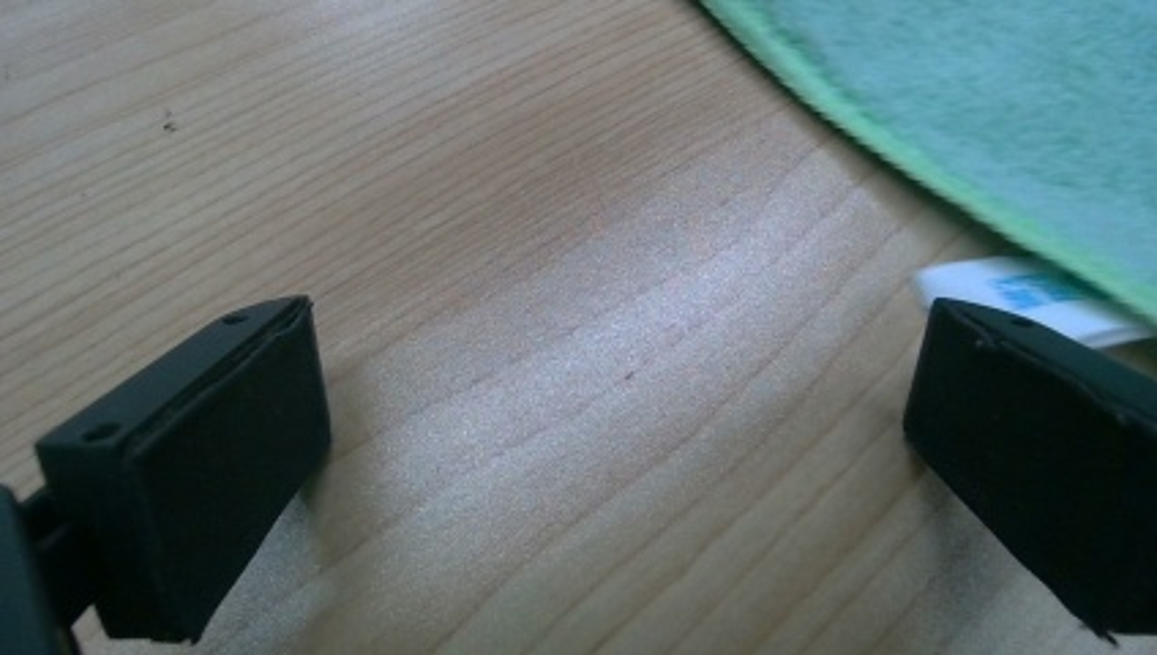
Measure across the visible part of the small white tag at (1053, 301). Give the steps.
True span ≈ 3.8 cm
Opposite edges: (922, 272), (1142, 322)
Apparent span = √((1142 − 922)² + (322 − 272)²) = 226 px
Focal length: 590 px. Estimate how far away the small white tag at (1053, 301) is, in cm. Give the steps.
Distance from the camera = focal length × true span / apparent span = 590 × 3.8 / 226 = 9.9 cm
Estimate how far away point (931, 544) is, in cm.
8.9
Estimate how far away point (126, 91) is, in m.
0.12
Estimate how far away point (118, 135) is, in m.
0.12
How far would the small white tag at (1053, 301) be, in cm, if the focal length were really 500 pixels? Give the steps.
Distance from the camera = focal length × true span / apparent span = 500 × 3.8 / 226 = 8.4 cm
